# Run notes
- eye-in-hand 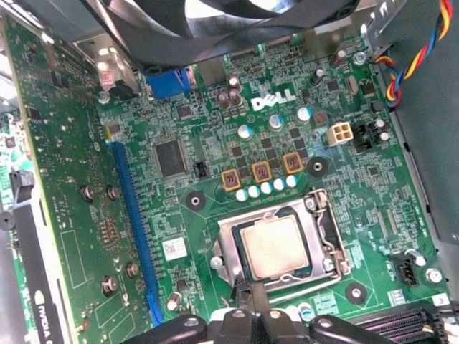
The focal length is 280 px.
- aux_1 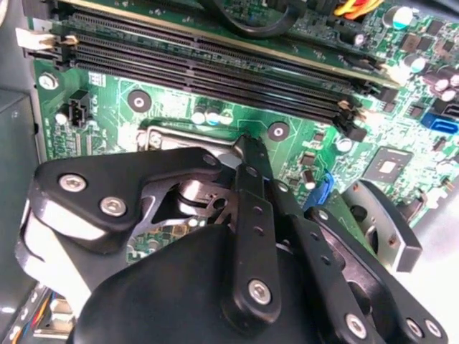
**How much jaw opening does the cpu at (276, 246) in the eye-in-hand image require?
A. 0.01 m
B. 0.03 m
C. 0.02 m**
B

